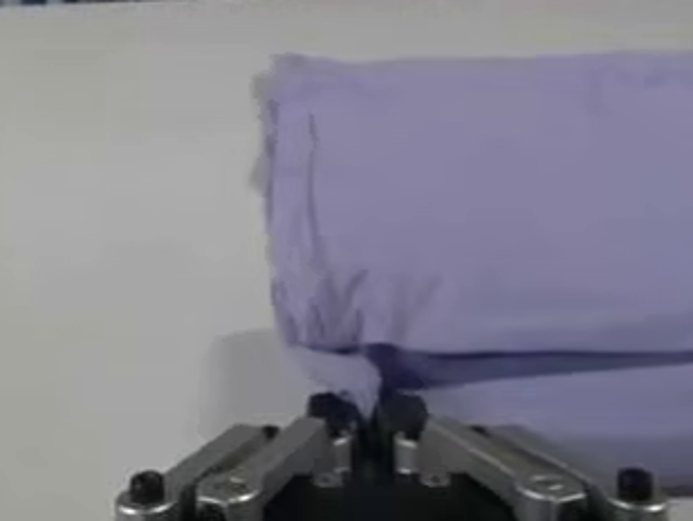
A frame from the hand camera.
Give the pixel coordinates of the cloth. Answer NOT_FOUND if you can't see it.
(658,232)
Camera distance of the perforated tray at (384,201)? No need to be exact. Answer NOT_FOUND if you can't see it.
NOT_FOUND
